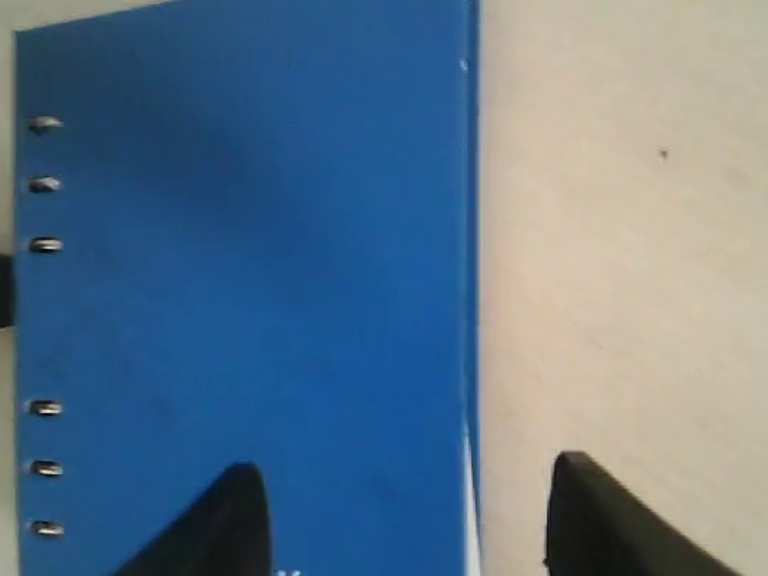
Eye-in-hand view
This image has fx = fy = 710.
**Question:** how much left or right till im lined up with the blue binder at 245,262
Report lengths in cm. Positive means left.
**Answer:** +4.2

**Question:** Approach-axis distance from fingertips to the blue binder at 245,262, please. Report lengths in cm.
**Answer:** 8.7

